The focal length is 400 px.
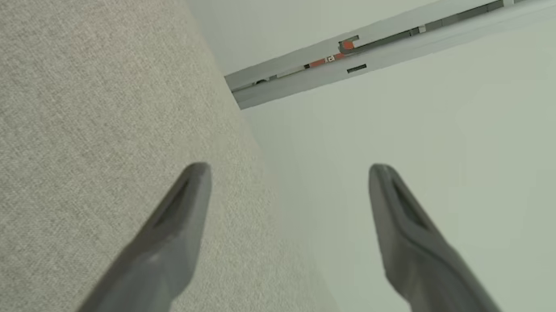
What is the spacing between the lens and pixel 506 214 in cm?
86.1

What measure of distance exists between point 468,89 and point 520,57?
96 mm

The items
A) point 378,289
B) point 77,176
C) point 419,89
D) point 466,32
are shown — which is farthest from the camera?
point 378,289

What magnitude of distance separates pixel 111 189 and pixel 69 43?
0.083m

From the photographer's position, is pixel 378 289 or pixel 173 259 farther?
pixel 378 289

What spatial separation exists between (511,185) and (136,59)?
810 mm

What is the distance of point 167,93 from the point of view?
29.4cm

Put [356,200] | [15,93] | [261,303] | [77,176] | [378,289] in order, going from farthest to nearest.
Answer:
[378,289]
[356,200]
[261,303]
[77,176]
[15,93]

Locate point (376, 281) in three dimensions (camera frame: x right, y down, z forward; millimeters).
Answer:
(259, 330, 1031)

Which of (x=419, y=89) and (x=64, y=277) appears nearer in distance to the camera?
(x=64, y=277)

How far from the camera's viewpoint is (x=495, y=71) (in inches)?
26.87

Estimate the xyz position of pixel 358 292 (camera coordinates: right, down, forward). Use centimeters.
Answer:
(22.1, 37.2, 107.3)

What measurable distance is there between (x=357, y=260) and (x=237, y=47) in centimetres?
61.4

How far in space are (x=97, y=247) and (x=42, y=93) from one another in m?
0.081

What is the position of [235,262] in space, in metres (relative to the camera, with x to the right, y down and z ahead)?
(-0.034, 0.086, 0.320)

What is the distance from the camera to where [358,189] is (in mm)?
861

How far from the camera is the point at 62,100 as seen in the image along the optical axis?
19.9 centimetres

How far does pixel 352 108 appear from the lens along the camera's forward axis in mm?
753

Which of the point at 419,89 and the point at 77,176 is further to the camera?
the point at 419,89

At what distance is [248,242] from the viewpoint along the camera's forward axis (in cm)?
35.3

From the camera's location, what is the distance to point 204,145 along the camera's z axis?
324 millimetres

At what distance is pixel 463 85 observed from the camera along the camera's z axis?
704 millimetres

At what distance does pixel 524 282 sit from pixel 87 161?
3.606 feet
